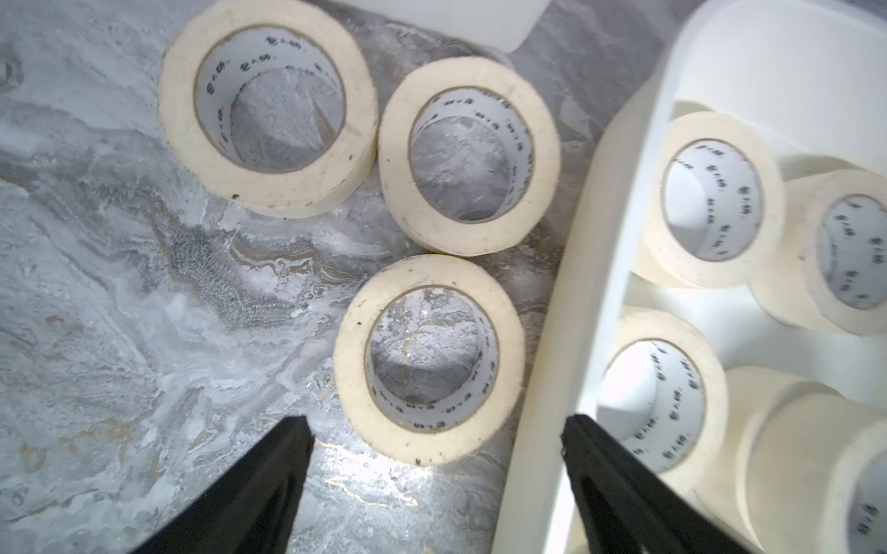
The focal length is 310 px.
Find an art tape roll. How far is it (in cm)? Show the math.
Location: (469, 87)
Edge pixels: (466, 57), (473, 256)
Size in pixels = sqrt((473 - 466)^2 + (256 - 57)^2) = 199 px
Actual size: about 11.5 cm
Depth = focal length * actual size / size in pixels = 310 * 11.5 / 199 = 17.9 cm
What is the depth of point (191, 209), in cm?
19.7
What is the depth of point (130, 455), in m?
0.186
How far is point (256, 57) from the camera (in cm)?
19.6
